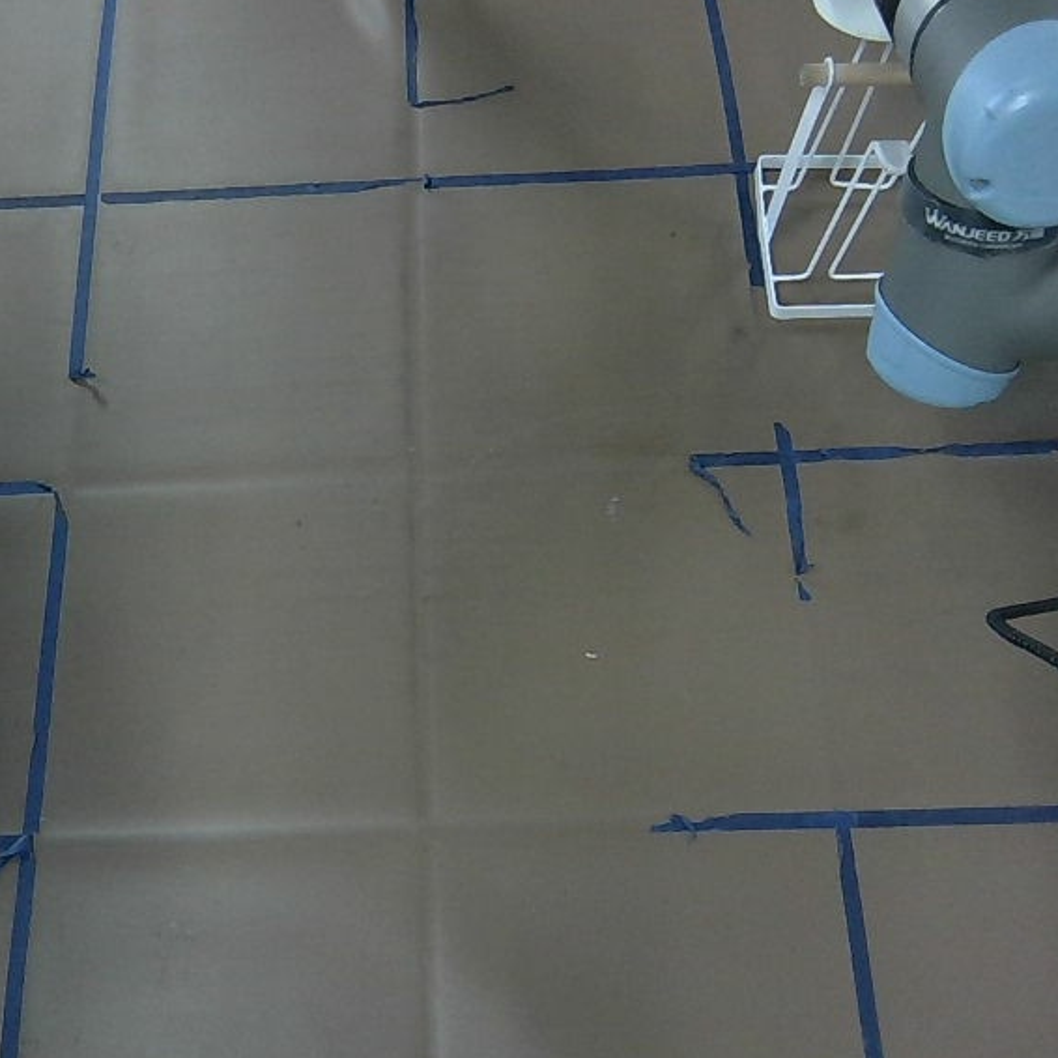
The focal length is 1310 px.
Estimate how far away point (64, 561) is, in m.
0.870
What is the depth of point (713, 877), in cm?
76.7
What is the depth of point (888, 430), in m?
0.875
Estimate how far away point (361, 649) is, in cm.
83.5
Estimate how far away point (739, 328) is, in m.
0.914
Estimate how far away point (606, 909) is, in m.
0.764
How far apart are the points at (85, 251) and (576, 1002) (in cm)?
62.5
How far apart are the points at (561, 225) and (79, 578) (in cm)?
42.6
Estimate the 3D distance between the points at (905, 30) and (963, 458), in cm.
33.0
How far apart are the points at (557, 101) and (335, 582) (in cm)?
42.0
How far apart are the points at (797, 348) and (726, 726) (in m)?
0.277
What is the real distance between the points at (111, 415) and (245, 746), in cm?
25.8
